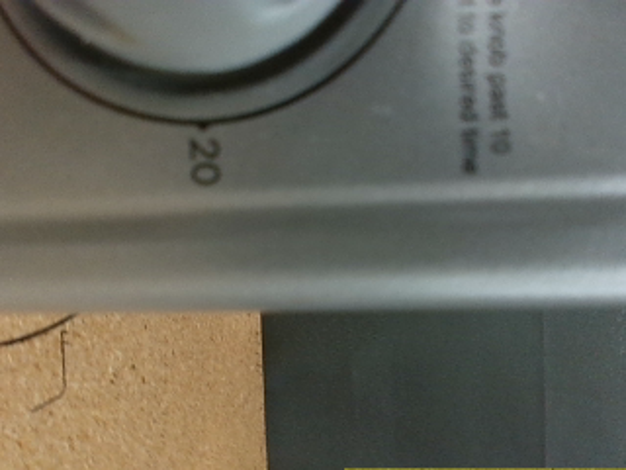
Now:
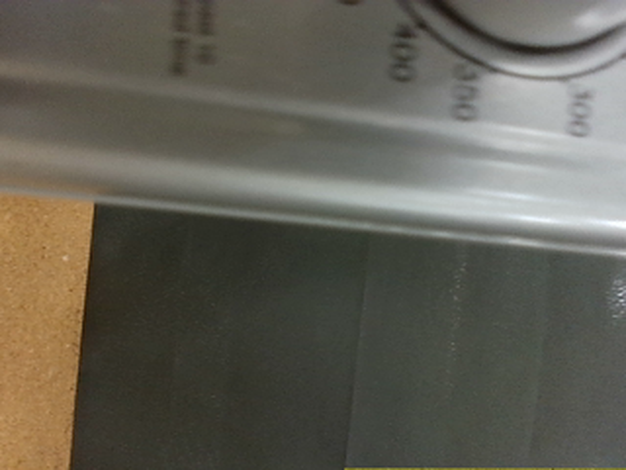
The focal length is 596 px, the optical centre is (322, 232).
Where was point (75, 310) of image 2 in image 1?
[254, 332]
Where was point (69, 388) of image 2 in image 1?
[258, 408]
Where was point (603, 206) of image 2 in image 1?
out of view
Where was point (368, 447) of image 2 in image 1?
[569, 451]
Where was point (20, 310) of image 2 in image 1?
[210, 342]
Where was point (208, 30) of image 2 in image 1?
[501, 113]
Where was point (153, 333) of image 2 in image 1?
[328, 348]
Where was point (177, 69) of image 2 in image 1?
[469, 166]
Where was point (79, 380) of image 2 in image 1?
[265, 399]
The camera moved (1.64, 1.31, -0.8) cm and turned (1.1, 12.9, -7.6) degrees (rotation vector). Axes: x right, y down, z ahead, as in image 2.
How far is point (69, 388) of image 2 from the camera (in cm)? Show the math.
In image 1: (258, 408)
Lens distortion: small
Corrected for the turn = (258, 408) rotated by (-1.1, -12.9, 7.6) degrees = (90, 411)
Shift in y = 411 - 388 = 23 px
Pixels from centre = 411 - 232 = 179 px
Depth = (focal length · move down - pixels from centre · move ahead) / shift = (596 · 1.31 - 179 · (-0.8)) / 23 = (780.76 - (-143.2)) / 23 = 923.96 / 23 = 40.2 cm
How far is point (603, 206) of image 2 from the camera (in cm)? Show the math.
In image 1: out of view, so can't triangulate
Estimated depth ≈ 7.2 cm
